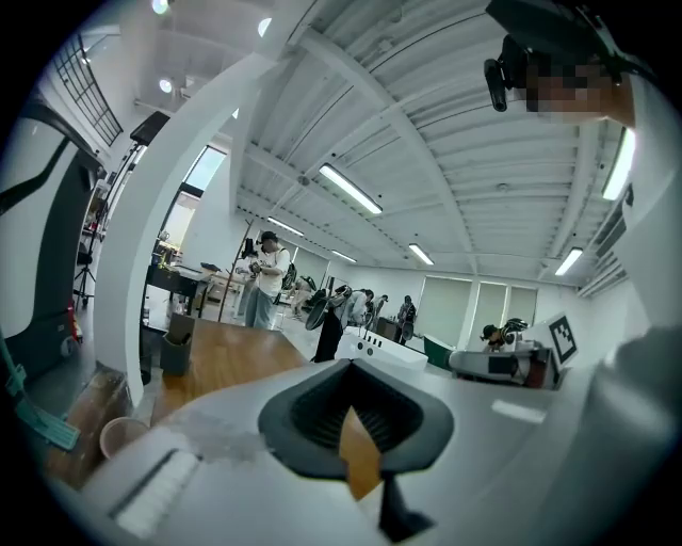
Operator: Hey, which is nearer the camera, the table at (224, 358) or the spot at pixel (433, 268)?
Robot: the table at (224, 358)
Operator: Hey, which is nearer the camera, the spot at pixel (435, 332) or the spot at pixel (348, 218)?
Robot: the spot at pixel (348, 218)
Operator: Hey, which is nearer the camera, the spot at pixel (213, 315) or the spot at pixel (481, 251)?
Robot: the spot at pixel (213, 315)
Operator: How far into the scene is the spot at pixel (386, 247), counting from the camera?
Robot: 4.42 metres
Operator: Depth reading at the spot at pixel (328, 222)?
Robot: 4.05 metres
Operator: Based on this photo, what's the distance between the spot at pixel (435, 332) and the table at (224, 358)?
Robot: 4.75 metres
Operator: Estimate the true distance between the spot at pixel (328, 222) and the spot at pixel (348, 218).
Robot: 1.12 metres
